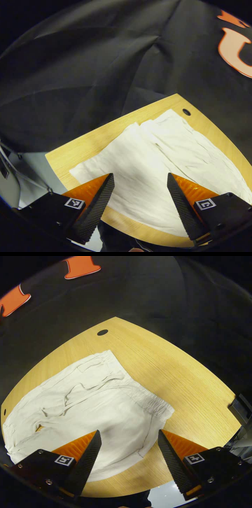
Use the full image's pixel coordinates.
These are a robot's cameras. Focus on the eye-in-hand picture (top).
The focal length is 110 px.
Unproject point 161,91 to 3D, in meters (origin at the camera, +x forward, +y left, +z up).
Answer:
(0.725, -0.244, 0.285)

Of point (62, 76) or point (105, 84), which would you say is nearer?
point (62, 76)

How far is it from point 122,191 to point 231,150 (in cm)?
70.7

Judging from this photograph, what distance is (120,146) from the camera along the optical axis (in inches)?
12.14

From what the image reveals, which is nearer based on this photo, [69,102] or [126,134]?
[126,134]

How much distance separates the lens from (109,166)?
0.261 m

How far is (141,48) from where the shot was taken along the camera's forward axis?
52.3cm

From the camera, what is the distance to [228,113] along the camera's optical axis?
0.480m

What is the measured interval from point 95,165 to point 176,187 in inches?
8.27

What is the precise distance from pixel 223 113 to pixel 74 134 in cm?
109.5

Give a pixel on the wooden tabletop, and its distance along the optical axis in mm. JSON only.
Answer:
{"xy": [85, 147], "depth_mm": 293}

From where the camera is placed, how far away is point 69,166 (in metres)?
0.239

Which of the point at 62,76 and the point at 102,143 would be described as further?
the point at 62,76

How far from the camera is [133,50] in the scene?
0.521 m

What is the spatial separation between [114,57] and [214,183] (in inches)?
32.35

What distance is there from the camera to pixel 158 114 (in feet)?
1.566

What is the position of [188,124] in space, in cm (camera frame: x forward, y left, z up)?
(44.9, -27.9, 0.9)

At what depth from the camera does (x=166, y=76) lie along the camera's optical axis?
0.649 meters
